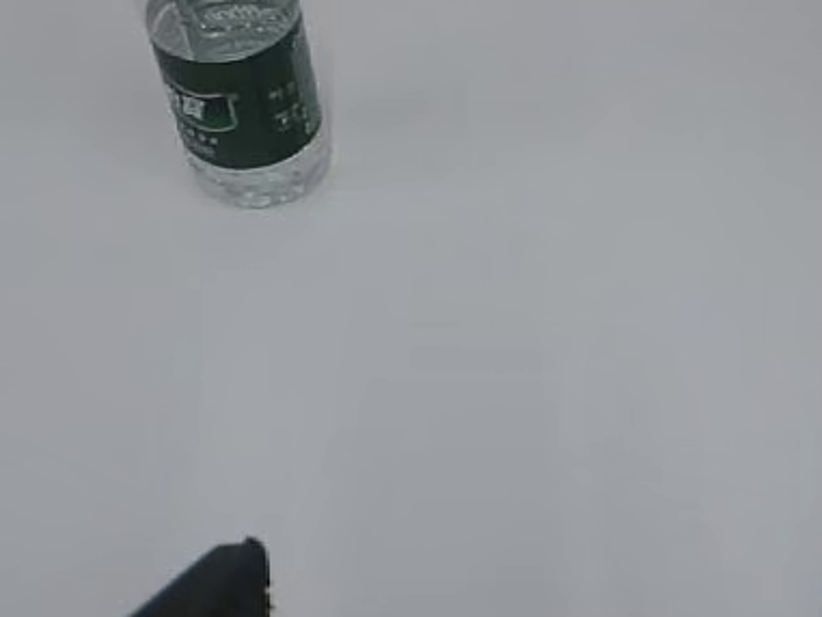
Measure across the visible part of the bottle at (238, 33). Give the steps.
Actual size ≈ 5.1 cm
Edge pixels: (153, 51), (302, 20)
Size in pixels = sqrt((302 - 153)^2 + (51 - 20)^2) = 152 px
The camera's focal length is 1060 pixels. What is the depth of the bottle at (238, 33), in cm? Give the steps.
Depth = focal length * actual size / size in pixels = 1060 * 5.1 / 152 = 35.6 cm
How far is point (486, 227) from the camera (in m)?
0.421
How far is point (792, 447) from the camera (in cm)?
37.1
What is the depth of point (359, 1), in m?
0.497
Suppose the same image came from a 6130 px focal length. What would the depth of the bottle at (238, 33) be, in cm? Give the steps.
Depth = focal length * actual size / size in pixels = 6130 * 5.1 / 152 = 205.7 cm
